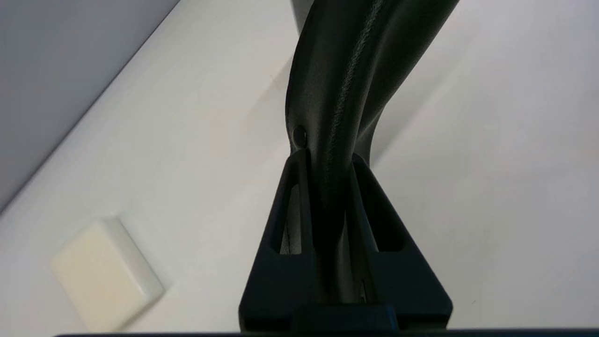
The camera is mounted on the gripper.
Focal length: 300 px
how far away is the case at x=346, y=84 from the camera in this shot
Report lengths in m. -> Around 0.084 m
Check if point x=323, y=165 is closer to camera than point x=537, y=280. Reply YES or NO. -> YES
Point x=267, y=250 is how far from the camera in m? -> Around 0.076 m
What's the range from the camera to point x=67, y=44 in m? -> Around 0.242 m
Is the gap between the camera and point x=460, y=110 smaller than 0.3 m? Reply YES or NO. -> YES
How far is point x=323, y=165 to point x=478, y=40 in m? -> Around 0.249 m
